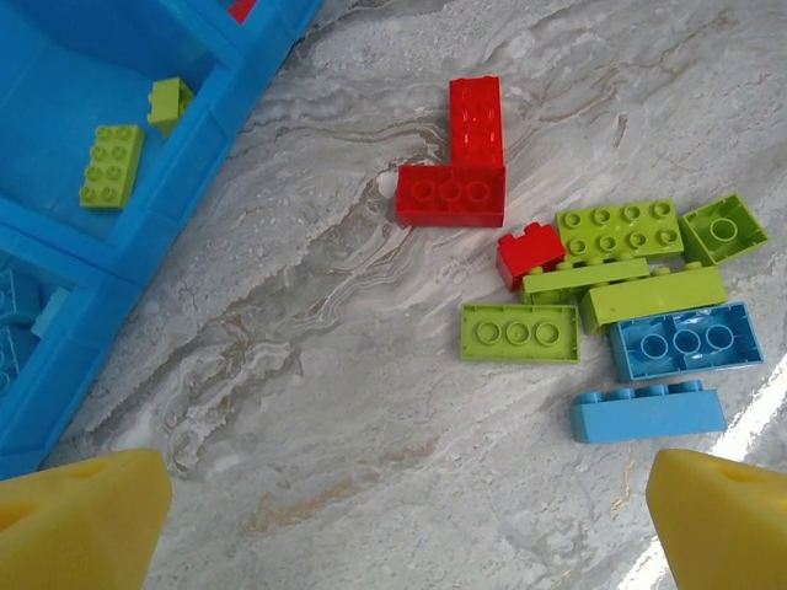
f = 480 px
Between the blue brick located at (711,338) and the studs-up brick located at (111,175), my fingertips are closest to the blue brick.
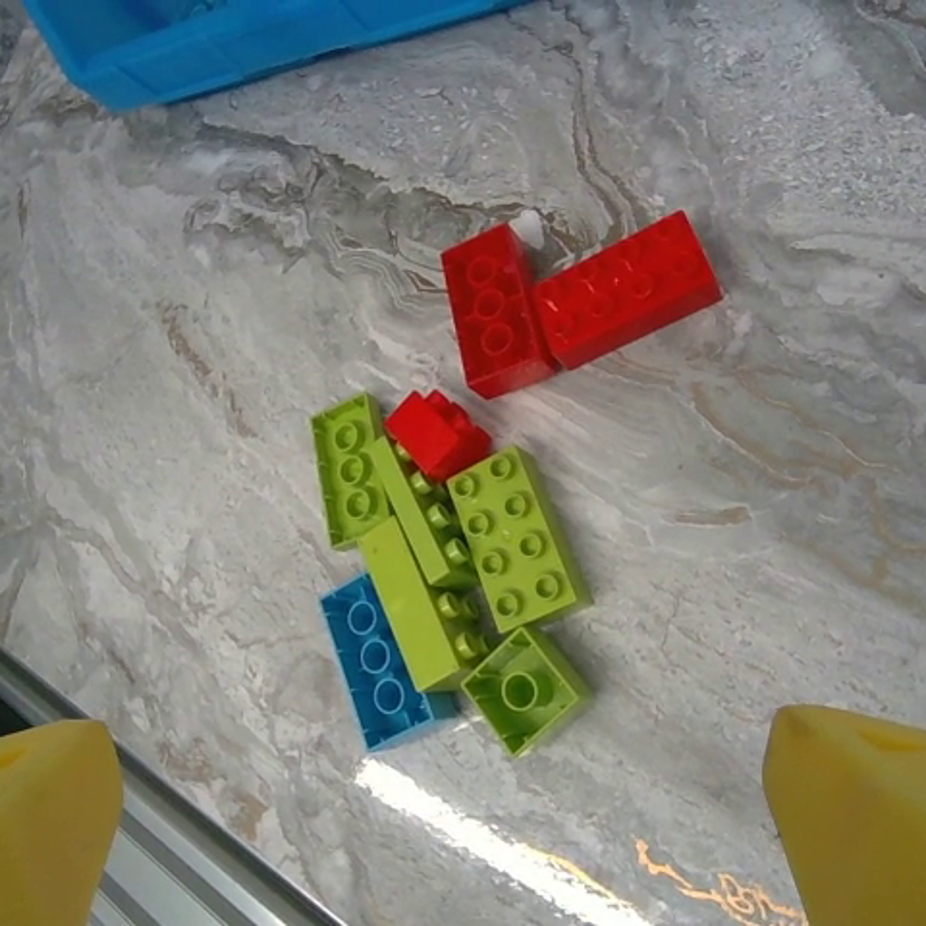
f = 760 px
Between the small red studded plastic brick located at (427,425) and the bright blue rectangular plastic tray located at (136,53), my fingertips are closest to the small red studded plastic brick.
